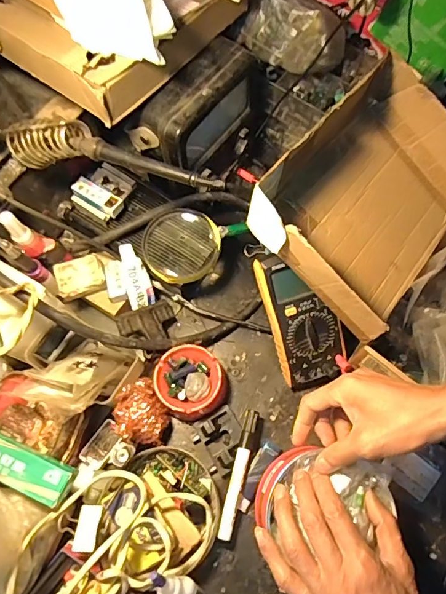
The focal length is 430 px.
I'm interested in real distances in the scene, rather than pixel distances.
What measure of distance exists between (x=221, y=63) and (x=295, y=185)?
168 mm

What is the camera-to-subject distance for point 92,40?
41.7cm

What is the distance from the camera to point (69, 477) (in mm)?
431

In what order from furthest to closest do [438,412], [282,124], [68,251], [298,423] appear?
[282,124] → [68,251] → [298,423] → [438,412]

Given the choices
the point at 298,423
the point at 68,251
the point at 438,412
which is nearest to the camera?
the point at 438,412

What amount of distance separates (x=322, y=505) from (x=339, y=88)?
515 mm

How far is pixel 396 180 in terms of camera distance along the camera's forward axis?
1.721ft

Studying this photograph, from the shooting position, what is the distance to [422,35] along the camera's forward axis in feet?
1.734

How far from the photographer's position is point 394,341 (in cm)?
53.9

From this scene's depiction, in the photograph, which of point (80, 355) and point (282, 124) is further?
point (282, 124)

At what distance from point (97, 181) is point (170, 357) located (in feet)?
0.809

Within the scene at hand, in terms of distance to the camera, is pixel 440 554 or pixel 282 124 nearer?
pixel 440 554

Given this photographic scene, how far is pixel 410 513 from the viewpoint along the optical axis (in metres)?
0.479

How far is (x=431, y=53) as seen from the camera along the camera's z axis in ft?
1.773

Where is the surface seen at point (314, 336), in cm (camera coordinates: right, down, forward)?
(10.9, 4.7, 50.4)

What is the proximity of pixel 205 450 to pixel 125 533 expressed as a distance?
136mm

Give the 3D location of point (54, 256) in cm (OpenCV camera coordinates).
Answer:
(-20.5, -5.0, 53.6)

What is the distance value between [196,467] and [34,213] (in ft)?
1.104

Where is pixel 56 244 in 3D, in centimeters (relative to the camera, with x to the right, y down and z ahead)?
(-19.5, -6.2, 51.9)

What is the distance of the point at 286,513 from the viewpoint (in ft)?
1.271

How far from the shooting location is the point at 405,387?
37.9 cm

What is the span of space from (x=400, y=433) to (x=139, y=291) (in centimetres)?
33.3

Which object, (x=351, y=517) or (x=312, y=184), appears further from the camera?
(x=312, y=184)
